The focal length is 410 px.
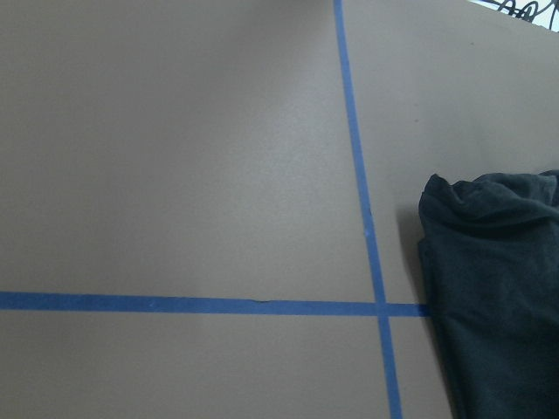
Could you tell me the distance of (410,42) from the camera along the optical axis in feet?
1.468

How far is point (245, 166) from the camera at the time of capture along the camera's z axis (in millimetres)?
314

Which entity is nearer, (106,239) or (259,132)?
(106,239)

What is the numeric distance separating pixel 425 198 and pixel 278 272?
151mm

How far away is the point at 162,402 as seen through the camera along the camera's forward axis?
234 mm

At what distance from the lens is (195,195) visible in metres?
0.290

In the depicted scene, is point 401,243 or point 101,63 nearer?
point 101,63

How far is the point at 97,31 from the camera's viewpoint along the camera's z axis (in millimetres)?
313

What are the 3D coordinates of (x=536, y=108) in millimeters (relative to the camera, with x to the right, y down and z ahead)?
(309, -124, 486)

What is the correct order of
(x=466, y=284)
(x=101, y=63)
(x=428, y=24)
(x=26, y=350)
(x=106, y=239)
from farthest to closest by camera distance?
(x=428, y=24), (x=466, y=284), (x=101, y=63), (x=106, y=239), (x=26, y=350)

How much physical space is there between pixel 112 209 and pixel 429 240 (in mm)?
245

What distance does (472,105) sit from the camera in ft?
1.457

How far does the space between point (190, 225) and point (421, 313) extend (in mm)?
191

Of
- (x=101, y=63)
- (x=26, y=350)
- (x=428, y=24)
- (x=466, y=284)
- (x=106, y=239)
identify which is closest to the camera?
(x=26, y=350)

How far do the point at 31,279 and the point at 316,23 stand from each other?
337 millimetres

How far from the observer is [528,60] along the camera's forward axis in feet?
1.710

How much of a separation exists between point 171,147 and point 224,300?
0.118 meters

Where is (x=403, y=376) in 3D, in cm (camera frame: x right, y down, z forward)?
(8.9, 11.9, 29.3)

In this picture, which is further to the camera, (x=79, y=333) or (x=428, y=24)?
(x=428, y=24)

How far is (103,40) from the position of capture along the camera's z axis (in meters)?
0.312

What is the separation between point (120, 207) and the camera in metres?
0.268

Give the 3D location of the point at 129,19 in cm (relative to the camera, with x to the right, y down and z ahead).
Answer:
(-12.1, -15.6, 32.8)

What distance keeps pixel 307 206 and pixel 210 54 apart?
154 mm
